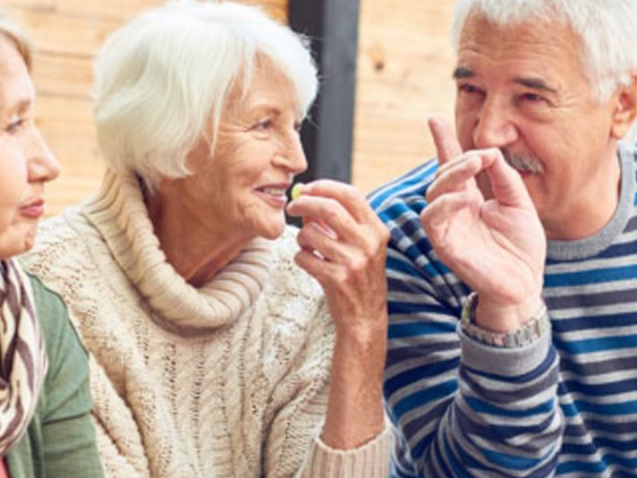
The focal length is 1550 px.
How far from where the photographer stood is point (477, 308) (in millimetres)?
1959

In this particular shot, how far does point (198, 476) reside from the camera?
2107 millimetres

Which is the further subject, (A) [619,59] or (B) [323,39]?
(B) [323,39]

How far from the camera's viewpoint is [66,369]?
1.90 m

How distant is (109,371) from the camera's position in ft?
6.85

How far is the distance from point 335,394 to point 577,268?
0.38 meters

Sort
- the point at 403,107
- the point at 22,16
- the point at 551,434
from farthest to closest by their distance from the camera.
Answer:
the point at 403,107 > the point at 22,16 > the point at 551,434

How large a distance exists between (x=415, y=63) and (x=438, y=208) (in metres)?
3.03

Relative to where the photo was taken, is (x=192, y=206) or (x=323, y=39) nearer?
(x=192, y=206)

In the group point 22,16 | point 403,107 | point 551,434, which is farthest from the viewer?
point 403,107

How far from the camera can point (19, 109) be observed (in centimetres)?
176

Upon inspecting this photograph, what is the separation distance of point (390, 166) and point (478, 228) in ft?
9.53

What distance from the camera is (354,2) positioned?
14.3ft

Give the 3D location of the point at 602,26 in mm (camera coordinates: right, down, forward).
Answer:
(384, -287, 2109)

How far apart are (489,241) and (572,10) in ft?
1.15

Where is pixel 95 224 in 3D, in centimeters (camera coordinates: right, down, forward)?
(-31, -2, 217)

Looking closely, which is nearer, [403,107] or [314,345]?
[314,345]

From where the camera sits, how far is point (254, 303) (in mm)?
2229

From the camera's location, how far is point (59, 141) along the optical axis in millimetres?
3877

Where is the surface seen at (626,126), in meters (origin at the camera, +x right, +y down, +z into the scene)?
(0.43, -0.16, 2.19)

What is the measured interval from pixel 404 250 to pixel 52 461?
59 cm

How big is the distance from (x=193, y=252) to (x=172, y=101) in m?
0.22

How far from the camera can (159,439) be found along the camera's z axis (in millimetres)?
2086
